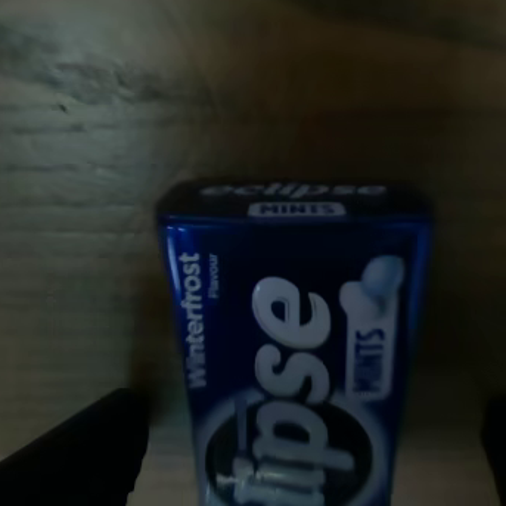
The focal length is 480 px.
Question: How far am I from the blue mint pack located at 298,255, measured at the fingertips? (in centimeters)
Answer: 4.4 cm

